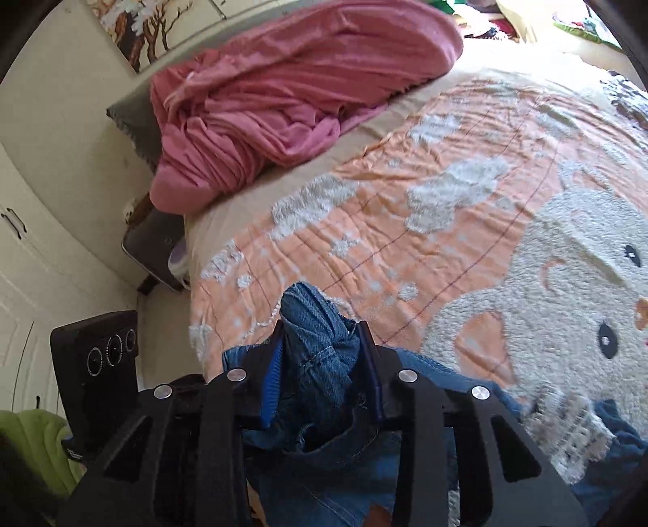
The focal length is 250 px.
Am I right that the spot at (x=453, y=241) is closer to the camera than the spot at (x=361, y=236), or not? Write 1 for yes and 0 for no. 1
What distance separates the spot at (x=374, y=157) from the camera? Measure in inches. 14
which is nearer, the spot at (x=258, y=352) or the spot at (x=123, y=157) spot at (x=258, y=352)
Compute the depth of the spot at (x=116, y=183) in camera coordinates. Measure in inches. 43
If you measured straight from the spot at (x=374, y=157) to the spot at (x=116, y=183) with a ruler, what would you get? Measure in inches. 62
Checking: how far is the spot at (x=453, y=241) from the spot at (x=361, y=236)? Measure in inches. 4
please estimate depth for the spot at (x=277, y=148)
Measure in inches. 18
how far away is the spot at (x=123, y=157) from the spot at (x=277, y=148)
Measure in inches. 50
